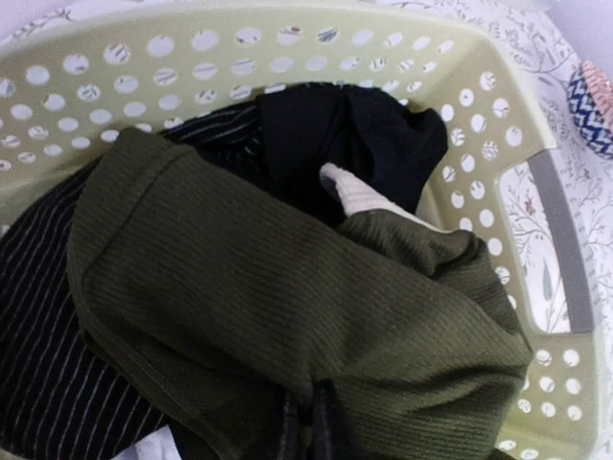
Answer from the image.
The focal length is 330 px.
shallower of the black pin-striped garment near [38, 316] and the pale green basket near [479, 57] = the black pin-striped garment
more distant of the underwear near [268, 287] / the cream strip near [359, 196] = the cream strip
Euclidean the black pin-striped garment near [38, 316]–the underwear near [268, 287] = 9 centimeters
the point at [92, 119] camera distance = 11 centimeters
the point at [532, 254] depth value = 12 centimeters
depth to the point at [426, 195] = 18 centimeters
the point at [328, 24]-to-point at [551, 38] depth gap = 21 centimeters
